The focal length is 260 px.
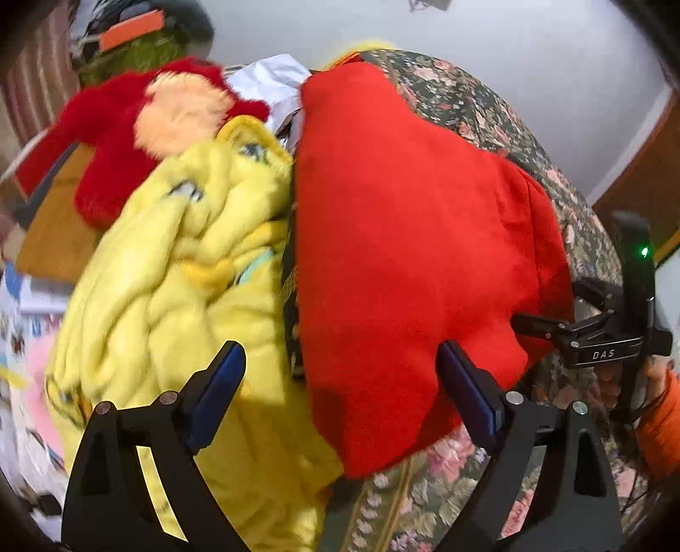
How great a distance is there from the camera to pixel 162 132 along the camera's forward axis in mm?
190

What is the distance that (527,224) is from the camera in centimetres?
16.8

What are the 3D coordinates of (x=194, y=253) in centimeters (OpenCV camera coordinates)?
(-9.1, -1.2, 14.4)

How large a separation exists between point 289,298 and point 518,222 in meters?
0.180

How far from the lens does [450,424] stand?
0.095m

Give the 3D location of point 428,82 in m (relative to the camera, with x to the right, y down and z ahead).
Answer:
(0.180, -0.393, 0.410)

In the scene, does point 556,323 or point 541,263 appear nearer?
point 556,323

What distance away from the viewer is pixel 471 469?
136 mm

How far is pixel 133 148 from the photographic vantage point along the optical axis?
0.170 meters

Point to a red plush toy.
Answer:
(127, 131)

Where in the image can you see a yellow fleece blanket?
[178,271]

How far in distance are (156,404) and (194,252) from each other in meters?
0.105

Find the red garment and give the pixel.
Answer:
(404, 237)

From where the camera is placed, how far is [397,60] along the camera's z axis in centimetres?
41.0

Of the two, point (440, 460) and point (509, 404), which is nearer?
point (509, 404)

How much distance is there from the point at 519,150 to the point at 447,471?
1.484 feet

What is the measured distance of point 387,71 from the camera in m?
0.370

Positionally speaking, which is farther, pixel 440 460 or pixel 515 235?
pixel 515 235

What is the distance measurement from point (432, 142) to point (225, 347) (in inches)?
6.33

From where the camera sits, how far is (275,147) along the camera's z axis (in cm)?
22.5
